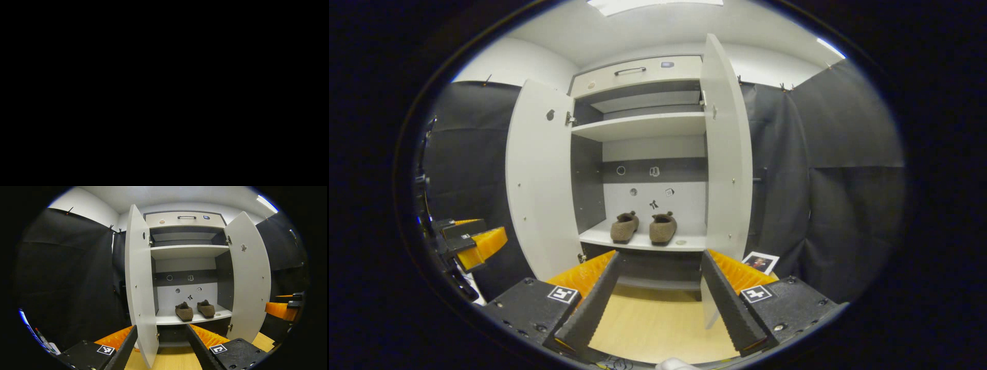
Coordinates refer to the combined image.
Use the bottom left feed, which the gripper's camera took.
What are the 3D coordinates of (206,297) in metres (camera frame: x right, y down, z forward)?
(0.334, 0.164, 0.702)

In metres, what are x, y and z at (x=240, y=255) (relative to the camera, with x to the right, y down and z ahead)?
(0.378, -0.134, 0.367)

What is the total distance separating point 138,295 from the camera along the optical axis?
11.34 inches

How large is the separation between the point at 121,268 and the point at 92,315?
0.70 meters

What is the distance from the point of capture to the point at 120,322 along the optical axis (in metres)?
1.05

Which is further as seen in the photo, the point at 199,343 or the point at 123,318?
the point at 123,318

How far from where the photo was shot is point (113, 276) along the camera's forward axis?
111.2cm

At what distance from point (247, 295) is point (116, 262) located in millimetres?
1308

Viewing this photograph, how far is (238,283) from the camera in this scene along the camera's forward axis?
0.41 metres

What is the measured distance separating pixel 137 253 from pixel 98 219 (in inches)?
71.61

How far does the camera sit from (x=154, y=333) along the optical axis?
42.5cm

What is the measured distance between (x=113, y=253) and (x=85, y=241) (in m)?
0.48

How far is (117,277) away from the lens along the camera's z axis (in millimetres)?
1112

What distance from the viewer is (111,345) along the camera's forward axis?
0.08m

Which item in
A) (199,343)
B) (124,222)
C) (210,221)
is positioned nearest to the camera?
(199,343)

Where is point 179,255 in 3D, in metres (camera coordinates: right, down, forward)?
(0.104, -0.163, 0.603)

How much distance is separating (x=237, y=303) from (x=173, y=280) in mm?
470

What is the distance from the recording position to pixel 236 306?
1.337 feet

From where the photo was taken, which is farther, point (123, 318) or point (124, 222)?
point (124, 222)

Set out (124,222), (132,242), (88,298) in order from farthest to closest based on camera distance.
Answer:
(124,222), (88,298), (132,242)

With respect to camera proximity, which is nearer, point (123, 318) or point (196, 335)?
point (196, 335)

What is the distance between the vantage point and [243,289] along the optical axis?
0.36 meters

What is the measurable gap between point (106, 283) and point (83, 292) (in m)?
0.34
